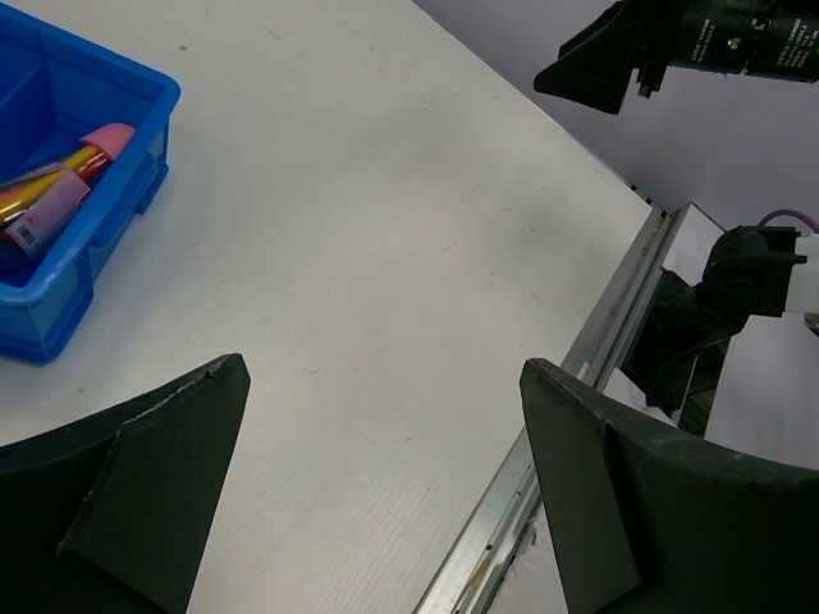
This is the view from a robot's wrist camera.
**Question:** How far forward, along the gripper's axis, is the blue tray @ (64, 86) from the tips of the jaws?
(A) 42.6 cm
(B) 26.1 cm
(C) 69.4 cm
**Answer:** B

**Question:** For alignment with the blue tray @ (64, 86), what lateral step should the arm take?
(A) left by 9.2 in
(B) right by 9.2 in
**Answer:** A

